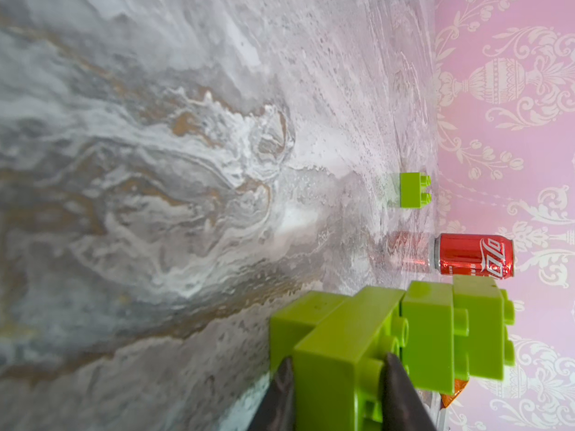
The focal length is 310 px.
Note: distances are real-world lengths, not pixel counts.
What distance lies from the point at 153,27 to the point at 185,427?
0.092 meters

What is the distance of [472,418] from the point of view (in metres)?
0.633

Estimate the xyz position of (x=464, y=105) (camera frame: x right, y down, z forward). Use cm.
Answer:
(35.5, -20.7, 56.0)

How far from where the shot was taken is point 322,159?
14.8 centimetres

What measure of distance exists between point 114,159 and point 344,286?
130 millimetres

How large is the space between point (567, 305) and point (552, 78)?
0.397 meters

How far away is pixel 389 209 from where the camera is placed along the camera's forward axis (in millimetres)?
251

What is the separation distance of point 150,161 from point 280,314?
0.067 m

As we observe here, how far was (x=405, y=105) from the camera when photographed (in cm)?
30.2

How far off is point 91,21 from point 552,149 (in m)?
0.680

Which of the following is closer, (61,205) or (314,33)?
(61,205)

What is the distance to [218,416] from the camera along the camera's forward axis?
9.7 centimetres

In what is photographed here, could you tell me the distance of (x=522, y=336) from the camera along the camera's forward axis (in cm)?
56.0

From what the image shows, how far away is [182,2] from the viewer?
0.269 feet

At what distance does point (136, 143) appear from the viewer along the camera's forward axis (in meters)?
0.074

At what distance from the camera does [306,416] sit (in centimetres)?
8.5

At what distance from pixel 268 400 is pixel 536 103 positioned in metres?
0.666

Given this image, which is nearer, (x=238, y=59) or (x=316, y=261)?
(x=238, y=59)

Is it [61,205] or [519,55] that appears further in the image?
[519,55]

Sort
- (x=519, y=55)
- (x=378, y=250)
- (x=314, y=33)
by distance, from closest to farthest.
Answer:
(x=314, y=33), (x=378, y=250), (x=519, y=55)

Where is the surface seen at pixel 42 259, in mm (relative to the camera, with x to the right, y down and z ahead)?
(-41, 7, 62)

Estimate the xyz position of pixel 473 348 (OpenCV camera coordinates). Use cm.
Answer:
(7.6, 5.1, 12.0)

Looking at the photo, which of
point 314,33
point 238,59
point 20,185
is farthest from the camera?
point 314,33
